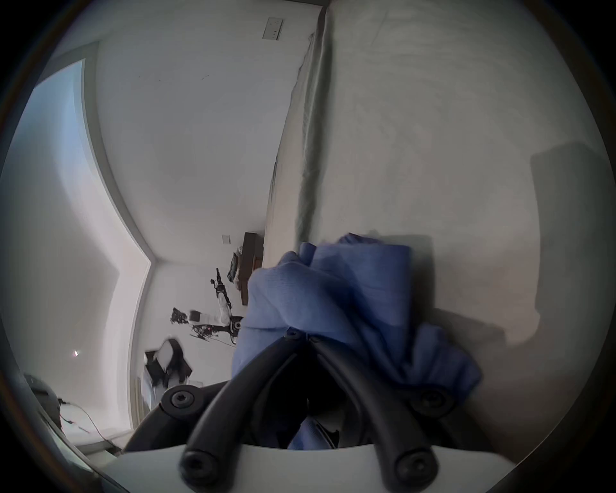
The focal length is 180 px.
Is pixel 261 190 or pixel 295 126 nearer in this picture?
pixel 295 126

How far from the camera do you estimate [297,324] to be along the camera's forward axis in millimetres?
92

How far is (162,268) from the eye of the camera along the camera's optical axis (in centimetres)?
235.7

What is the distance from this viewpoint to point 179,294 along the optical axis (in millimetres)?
2248

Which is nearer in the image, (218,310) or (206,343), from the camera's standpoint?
(206,343)

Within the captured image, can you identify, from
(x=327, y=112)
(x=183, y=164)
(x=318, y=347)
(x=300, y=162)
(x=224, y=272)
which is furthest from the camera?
(x=224, y=272)

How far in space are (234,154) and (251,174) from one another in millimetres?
243

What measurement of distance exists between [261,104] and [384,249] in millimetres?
1392

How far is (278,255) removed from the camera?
0.46 meters

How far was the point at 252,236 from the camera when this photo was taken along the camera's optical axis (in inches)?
82.28

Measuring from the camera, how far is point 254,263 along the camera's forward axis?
1910mm

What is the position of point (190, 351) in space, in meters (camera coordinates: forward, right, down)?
(1.864, -1.596, 1.411)

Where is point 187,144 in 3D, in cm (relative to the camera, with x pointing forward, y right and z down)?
(112.3, -98.5, -83.5)

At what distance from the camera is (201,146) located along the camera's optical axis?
1.17 meters

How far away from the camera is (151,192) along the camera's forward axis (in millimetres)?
1398

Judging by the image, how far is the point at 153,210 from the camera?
159.4 cm

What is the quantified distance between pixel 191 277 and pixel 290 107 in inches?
105.25

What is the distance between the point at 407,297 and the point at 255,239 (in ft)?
6.93

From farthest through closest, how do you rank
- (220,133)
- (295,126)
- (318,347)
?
(220,133), (295,126), (318,347)

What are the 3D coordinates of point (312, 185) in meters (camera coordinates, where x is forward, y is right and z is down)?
(0.204, 0.004, -0.071)

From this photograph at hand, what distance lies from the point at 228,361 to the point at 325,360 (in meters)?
2.61

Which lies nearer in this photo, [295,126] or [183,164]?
[295,126]

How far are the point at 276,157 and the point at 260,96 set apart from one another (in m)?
0.52
